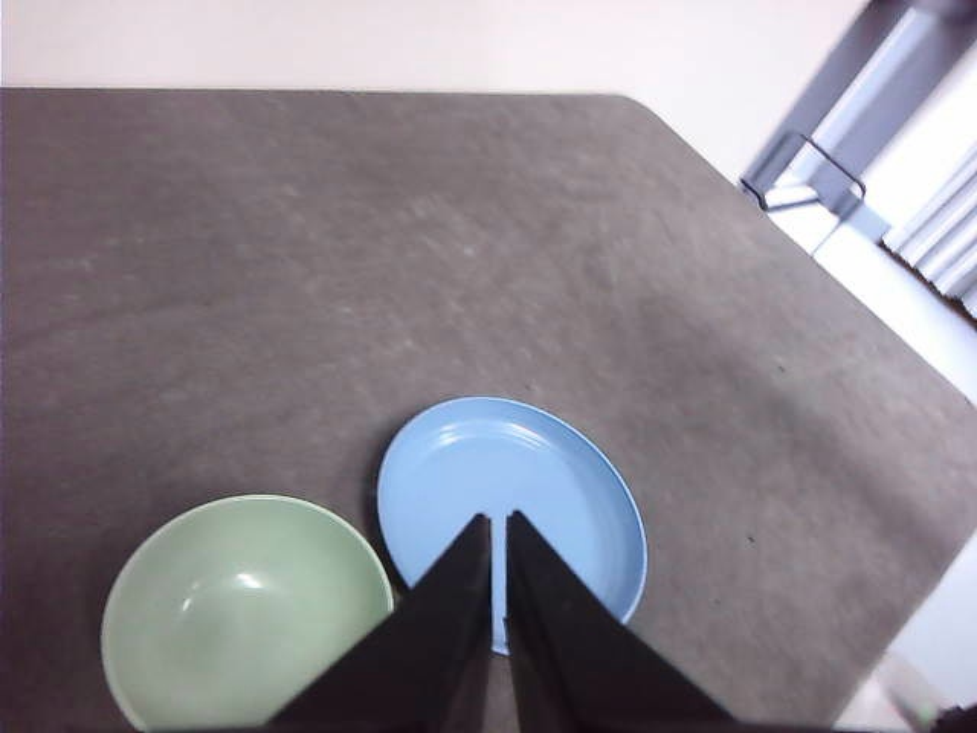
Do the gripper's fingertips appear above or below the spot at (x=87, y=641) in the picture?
above
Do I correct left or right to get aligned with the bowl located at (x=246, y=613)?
left
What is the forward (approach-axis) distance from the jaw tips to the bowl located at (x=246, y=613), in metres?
0.217
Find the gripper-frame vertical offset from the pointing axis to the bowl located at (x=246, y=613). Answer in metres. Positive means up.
-0.199
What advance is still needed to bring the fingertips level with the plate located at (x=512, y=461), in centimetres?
37.1
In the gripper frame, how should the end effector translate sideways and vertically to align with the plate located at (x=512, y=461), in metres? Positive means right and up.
(0.008, -0.185)
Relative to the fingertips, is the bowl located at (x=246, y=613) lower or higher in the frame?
lower
